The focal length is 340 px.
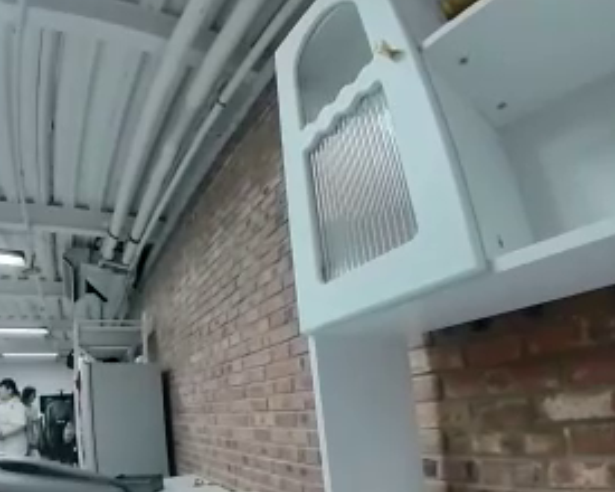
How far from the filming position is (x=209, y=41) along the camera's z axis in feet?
5.242

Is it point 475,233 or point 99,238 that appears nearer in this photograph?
point 475,233

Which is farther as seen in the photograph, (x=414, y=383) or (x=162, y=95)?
(x=162, y=95)

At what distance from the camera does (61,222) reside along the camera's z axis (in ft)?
8.882

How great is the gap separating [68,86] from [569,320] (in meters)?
2.477

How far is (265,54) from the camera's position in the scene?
157.0cm

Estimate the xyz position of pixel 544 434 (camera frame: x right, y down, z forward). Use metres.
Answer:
(0.408, 0.297, 0.434)

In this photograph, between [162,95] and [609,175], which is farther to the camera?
[162,95]

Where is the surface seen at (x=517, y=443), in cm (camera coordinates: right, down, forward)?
(37.8, 33.0, 46.3)

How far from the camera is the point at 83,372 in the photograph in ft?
6.389

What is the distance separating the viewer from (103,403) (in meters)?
1.907

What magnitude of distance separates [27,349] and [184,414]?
3.373 meters

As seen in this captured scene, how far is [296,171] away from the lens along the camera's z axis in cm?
60.2

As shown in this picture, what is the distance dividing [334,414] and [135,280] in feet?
11.842

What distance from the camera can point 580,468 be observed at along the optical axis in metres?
0.368

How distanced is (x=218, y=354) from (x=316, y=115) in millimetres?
1280

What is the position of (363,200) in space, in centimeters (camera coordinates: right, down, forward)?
(7.5, -6.4, 46.8)

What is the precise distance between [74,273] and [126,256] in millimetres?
917

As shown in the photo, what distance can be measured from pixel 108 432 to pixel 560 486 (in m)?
2.431

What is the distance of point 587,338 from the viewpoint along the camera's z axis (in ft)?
1.410

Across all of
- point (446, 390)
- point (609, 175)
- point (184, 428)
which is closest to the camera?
point (609, 175)

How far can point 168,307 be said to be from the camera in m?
2.422

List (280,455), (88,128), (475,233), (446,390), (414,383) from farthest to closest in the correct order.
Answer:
(88,128) → (280,455) → (414,383) → (446,390) → (475,233)
